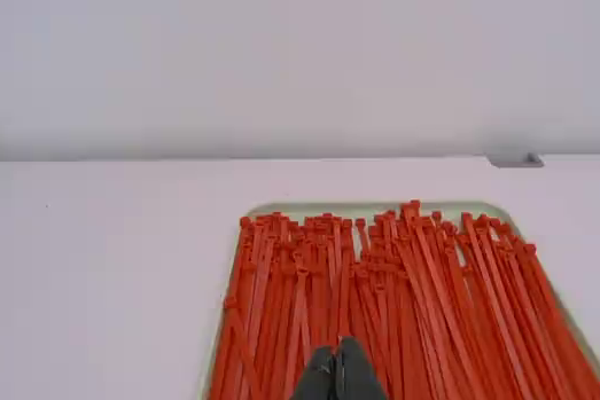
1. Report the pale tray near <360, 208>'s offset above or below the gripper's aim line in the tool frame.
down 5.4 in
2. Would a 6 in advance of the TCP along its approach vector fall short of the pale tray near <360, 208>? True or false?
true
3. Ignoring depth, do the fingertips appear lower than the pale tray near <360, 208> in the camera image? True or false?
true
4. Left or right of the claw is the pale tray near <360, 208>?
right
